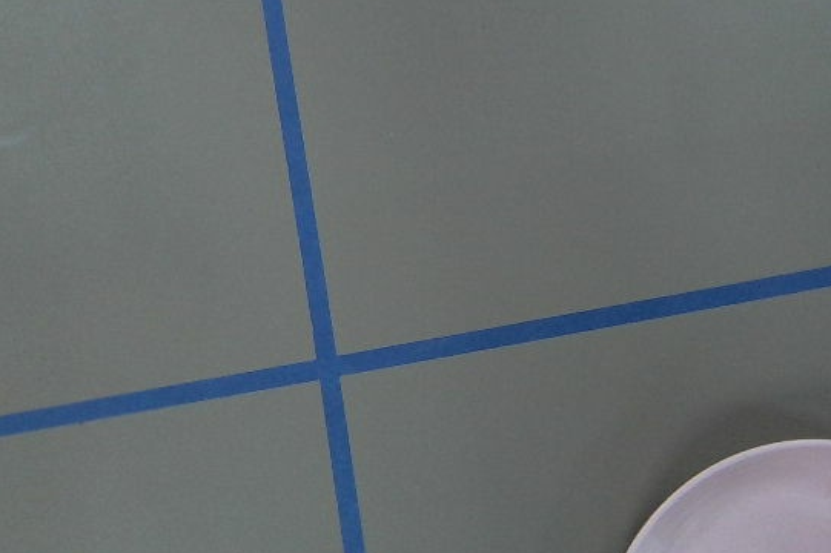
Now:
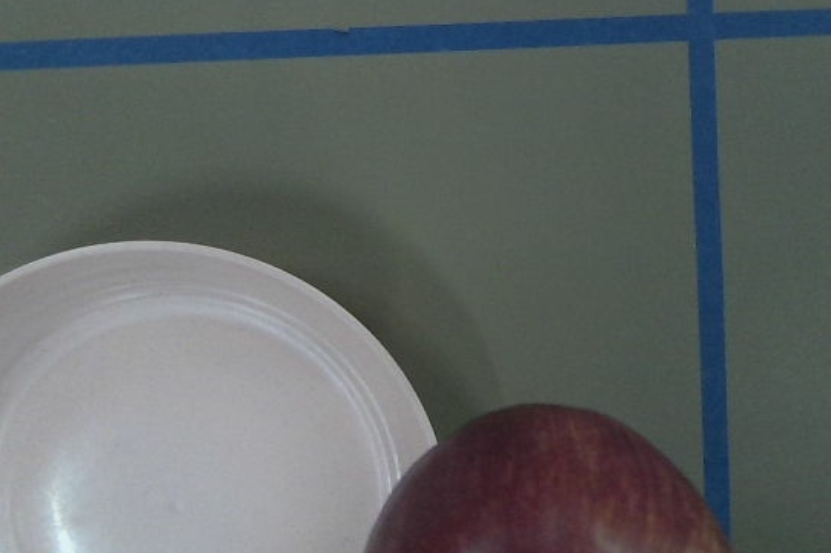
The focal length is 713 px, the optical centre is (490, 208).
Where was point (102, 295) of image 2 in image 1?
[738, 485]
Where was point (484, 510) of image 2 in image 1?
out of view
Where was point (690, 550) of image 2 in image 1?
out of view
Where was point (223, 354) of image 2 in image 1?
[819, 519]
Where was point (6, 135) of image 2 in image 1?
[630, 371]
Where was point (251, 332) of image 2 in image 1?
out of view
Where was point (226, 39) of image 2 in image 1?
[776, 280]
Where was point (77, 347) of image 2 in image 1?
[713, 527]
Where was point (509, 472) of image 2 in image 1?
out of view
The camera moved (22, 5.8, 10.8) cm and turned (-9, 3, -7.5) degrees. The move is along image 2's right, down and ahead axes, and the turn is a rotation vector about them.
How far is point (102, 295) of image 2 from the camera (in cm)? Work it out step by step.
Same point in image 1: (738, 485)
Lens distortion: small
With the camera's turn undone = (738, 485) rotated by (9, -3, 7.5) degrees = (657, 385)
Parallax in x = 657 - 102 = 555 px
Pixels from centre = 657 - 490 = 167 px
Depth = (focal length × move right - pixels from centre × move ahead) / parallax = (713 × 22 - 167 × 10.8) / 555 = (15686 - 1803.6) / 555 = 13882.4 / 555 = 25.0 cm
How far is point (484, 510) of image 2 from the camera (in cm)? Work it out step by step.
Same point in image 1: out of view, so can't triangulate
Estimated depth ≈ 15.1 cm
